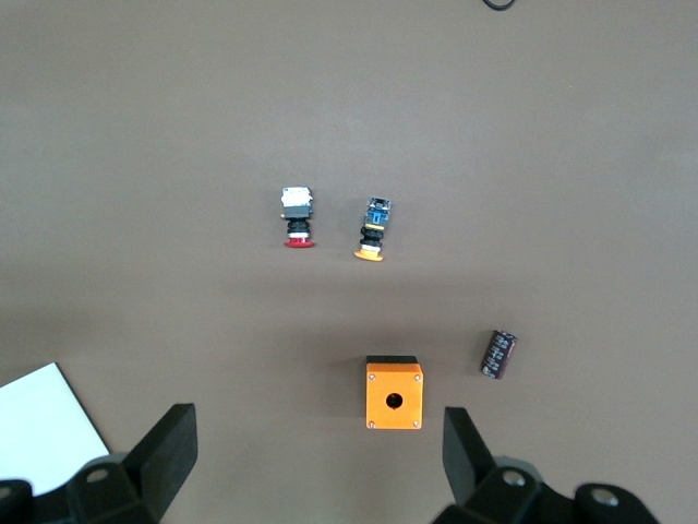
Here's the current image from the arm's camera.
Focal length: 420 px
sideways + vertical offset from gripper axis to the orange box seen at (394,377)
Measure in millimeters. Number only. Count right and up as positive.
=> 69, -129
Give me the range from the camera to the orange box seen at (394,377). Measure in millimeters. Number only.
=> 543
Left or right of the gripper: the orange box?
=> right
